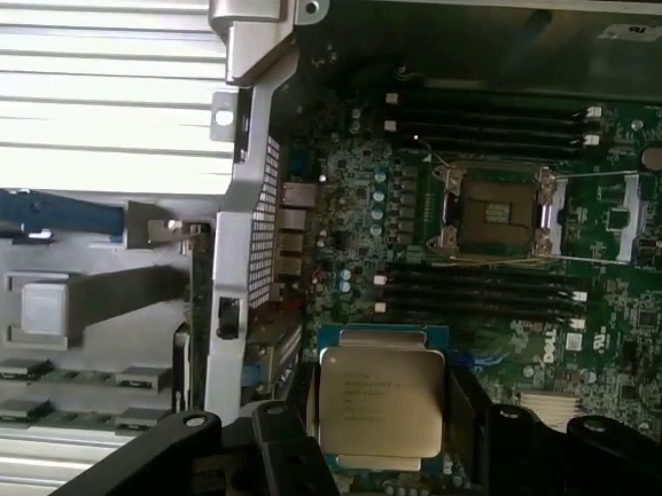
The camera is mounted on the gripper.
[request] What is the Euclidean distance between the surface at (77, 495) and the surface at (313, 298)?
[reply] Approximately 289 mm.
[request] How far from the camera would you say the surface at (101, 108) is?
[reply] Approximately 391 mm.
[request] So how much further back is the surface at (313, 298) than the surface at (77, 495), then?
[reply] Approximately 288 mm.
